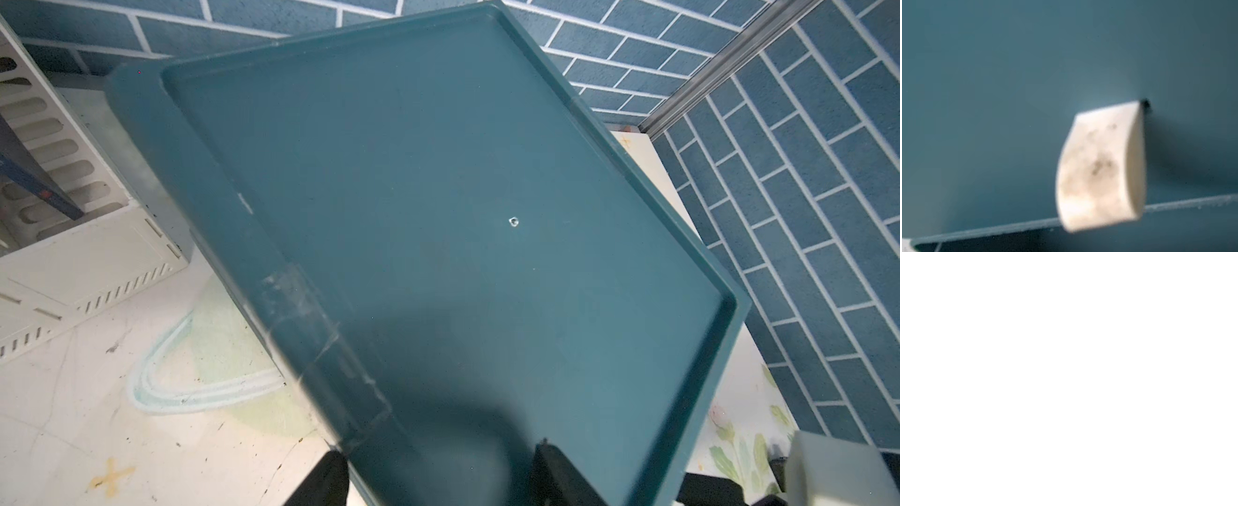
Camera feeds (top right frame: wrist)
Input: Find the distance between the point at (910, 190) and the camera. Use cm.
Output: Approximately 10.4 centimeters
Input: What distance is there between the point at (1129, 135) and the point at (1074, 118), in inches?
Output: Approximately 0.5 inches
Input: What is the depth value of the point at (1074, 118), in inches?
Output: Approximately 2.6 inches
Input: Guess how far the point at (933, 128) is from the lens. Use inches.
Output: Approximately 3.0 inches
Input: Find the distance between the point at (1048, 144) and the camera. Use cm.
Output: Approximately 7.2 centimeters
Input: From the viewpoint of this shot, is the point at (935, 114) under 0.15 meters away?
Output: Yes
